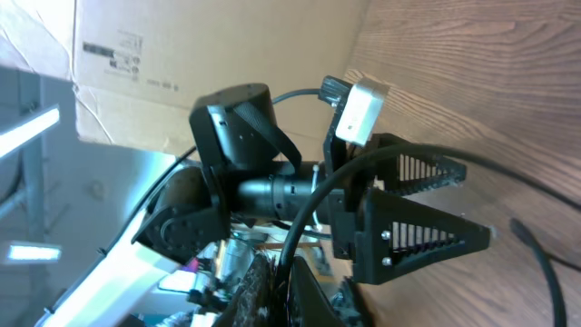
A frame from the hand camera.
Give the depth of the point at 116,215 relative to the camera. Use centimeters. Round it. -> 268 centimeters.
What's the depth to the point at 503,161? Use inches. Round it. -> 13 inches.
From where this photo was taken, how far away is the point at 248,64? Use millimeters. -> 771 millimeters.
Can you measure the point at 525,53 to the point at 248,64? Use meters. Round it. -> 0.59 meters.
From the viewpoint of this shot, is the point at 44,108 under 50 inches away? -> Nope.
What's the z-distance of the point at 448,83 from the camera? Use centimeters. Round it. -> 44 centimeters.
